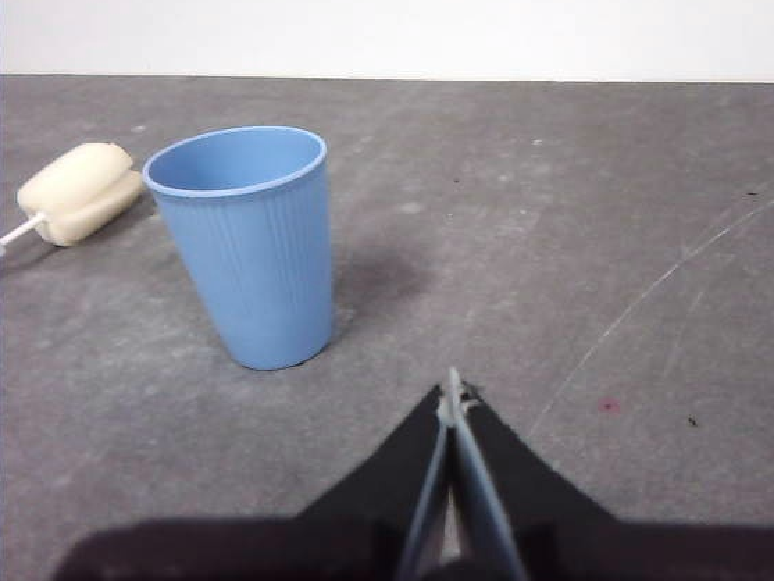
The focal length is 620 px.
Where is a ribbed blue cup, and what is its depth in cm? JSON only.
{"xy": [239, 193], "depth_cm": 24.8}
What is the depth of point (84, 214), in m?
0.439
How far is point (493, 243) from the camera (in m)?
0.429
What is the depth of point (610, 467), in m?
0.267
